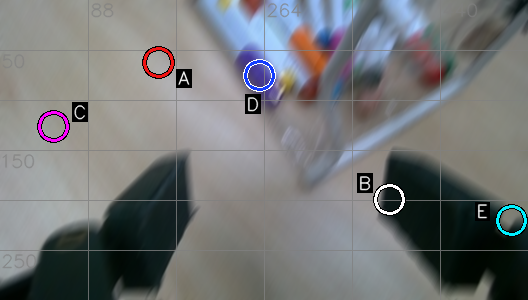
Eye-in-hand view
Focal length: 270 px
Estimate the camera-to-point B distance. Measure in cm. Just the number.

9.2

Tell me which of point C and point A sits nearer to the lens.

point C

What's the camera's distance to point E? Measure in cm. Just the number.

20.2

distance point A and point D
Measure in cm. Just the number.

7.7

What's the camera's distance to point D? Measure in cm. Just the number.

19.6

